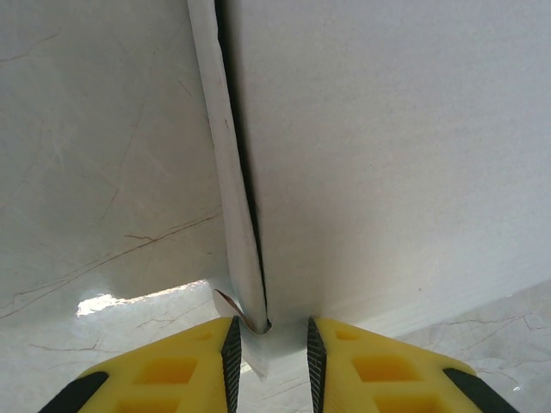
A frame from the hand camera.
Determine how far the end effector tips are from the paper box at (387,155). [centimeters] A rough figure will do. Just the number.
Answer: 7
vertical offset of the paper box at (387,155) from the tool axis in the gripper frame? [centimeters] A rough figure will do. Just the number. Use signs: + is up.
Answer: 4
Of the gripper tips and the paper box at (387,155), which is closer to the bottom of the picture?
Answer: the gripper tips
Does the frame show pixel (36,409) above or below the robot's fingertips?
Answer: below
